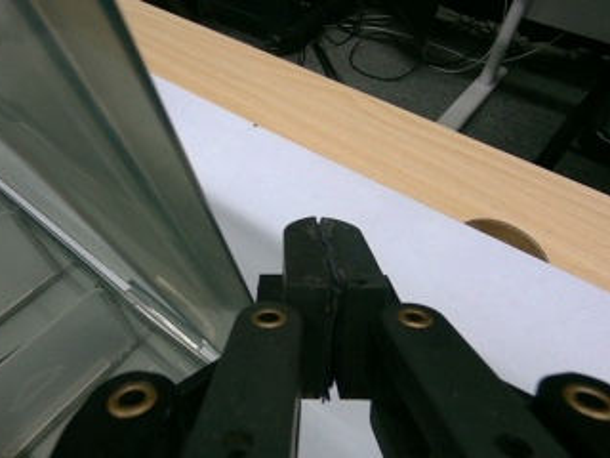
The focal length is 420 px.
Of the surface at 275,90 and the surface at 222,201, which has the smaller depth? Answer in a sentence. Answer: Depth-wise, of the surface at 275,90 and the surface at 222,201, the nearer is the surface at 222,201.
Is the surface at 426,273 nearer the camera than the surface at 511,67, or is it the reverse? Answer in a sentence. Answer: In the depth comparison of the surface at 426,273 and the surface at 511,67, the closer one is the surface at 426,273.
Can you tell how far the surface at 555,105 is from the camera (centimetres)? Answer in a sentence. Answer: The surface at 555,105 appears at a camera distance of 142.6 cm.
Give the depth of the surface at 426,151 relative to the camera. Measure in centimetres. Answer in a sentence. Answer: From where the picture was taken, the surface at 426,151 is about 26.9 cm away.
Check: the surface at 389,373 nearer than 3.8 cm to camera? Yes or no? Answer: No.
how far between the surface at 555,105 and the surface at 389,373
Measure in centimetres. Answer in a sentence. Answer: In the real scene, the surface at 555,105 and the surface at 389,373 are separated by 164.9 cm, point to point.
